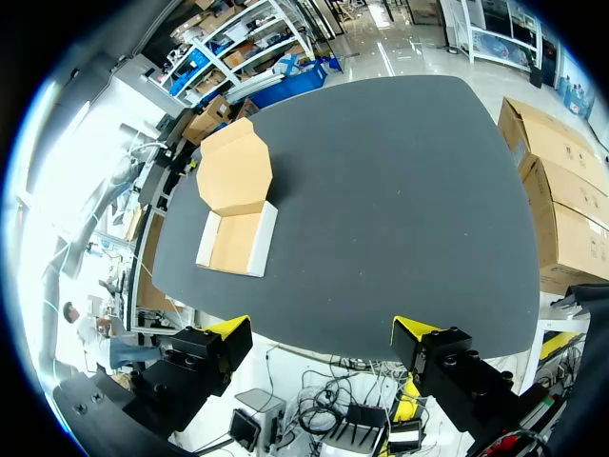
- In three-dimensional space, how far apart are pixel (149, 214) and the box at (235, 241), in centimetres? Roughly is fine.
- Looks like 128 centimetres.
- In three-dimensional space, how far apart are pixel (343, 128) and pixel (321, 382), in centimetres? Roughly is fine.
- Looks like 108 centimetres.
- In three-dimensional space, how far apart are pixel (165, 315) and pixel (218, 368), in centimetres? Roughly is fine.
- Looks like 246 centimetres.
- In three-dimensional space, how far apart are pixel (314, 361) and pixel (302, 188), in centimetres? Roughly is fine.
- Looks like 89 centimetres.
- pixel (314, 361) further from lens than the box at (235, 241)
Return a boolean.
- True
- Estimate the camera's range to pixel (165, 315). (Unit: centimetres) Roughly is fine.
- 167 centimetres, roughly.
